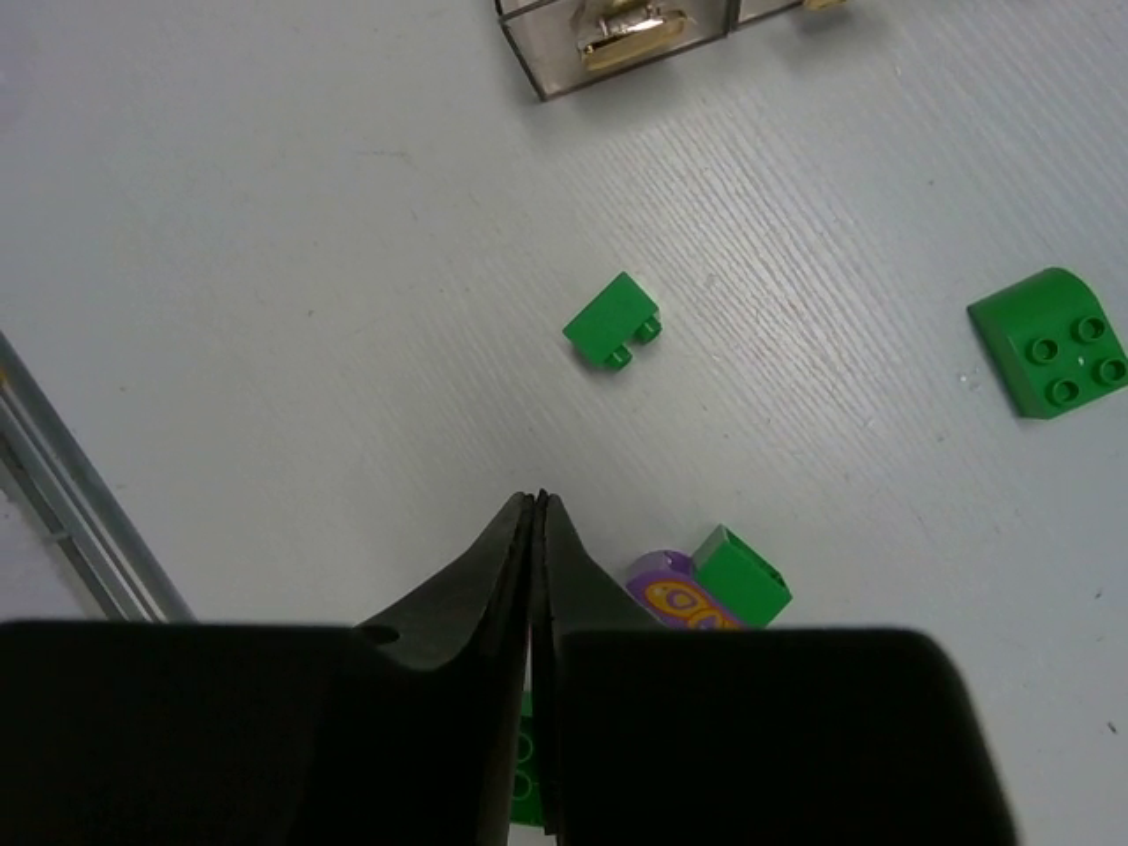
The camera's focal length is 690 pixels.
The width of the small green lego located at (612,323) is 2 centimetres.
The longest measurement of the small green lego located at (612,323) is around 3 centimetres.
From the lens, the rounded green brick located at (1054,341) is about 24 centimetres away.
